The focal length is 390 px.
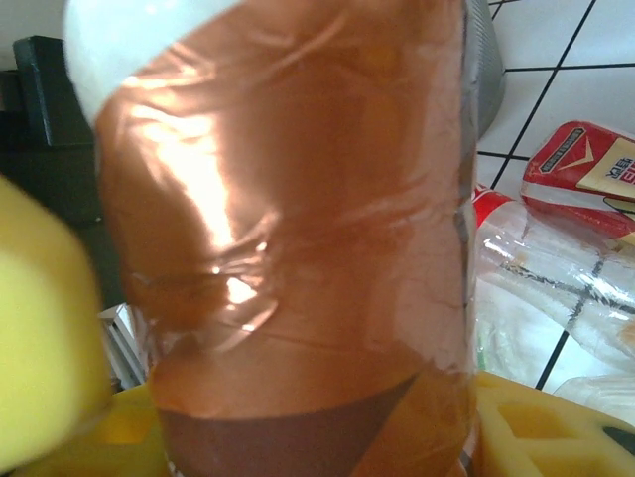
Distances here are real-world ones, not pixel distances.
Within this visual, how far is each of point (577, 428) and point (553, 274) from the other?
0.259 meters

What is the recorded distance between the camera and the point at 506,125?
36.7cm

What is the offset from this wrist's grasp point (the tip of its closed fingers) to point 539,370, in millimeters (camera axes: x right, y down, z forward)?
(148, 52, 170)

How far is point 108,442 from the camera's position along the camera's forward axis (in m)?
0.060

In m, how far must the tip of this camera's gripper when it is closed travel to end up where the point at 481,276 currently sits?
0.260

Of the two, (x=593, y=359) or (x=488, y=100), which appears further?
(x=488, y=100)

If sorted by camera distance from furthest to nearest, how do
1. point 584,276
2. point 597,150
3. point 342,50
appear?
1. point 584,276
2. point 597,150
3. point 342,50

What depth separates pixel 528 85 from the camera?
1.221 feet

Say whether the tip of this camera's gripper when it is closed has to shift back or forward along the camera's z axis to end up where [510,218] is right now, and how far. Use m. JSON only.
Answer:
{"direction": "forward", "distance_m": 0.174}

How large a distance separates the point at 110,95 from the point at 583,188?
0.265m

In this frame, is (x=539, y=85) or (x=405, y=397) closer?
(x=405, y=397)

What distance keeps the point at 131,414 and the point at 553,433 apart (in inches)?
2.80

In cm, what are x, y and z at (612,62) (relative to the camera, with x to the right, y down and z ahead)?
(25.2, -15.4, 33.2)

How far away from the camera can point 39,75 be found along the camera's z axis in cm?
8.9

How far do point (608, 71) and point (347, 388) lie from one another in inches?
15.91

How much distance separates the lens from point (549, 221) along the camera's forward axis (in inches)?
10.51

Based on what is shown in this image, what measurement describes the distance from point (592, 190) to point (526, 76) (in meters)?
0.200

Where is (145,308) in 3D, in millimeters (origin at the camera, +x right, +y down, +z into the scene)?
(-25, 10, 58)

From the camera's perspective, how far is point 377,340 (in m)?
0.055

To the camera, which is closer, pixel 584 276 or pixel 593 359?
pixel 593 359

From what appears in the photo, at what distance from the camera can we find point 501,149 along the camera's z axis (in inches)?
14.15

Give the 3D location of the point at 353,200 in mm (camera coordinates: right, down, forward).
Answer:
(5, -6, 54)

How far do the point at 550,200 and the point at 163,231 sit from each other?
0.876ft

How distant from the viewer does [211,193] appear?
5.2 cm

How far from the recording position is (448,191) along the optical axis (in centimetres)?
6.3

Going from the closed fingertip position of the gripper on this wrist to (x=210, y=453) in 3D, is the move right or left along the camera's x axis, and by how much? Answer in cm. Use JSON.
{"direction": "left", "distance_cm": 1.6}

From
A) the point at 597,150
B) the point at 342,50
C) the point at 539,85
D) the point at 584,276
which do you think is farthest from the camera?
the point at 539,85
